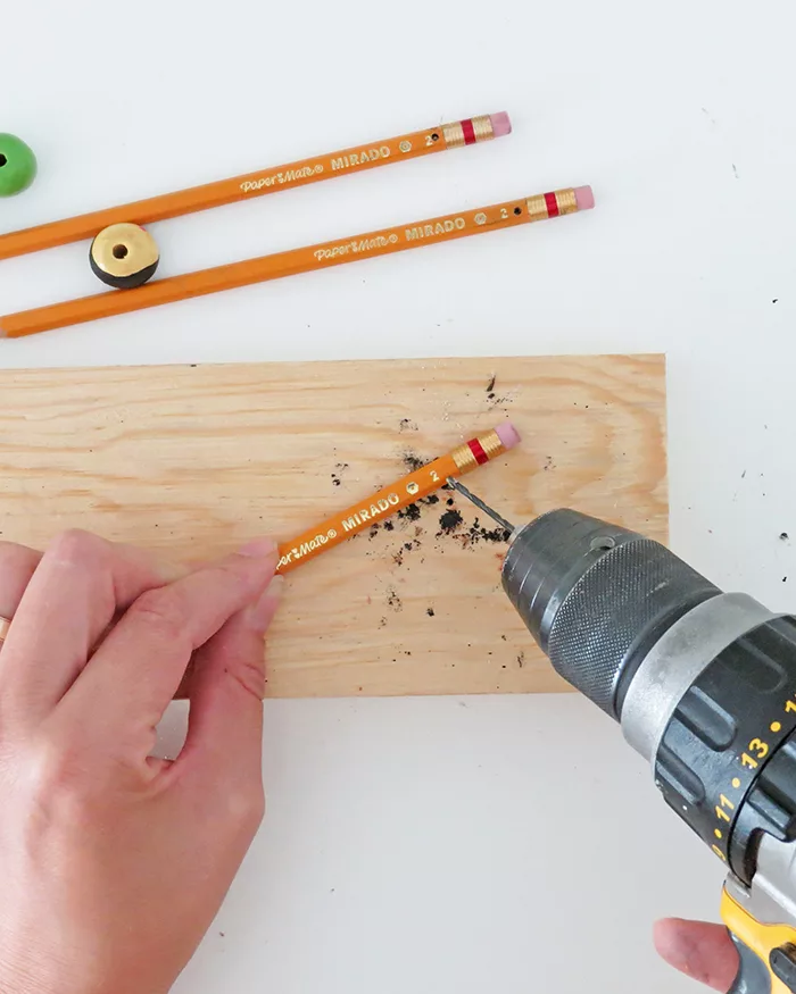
distance camera the drill bit
I need it in centimetres. Answer in JSON.
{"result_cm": 38.9}
How far is the gold and black bead at x=124, y=256 from me, looking through this camera (centimetres)? Answer in JSON.
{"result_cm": 41.3}
Compare the spot at x=263, y=130 with the spot at x=84, y=824: which one is closer to the camera? Answer in JSON.
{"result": "spot at x=84, y=824"}
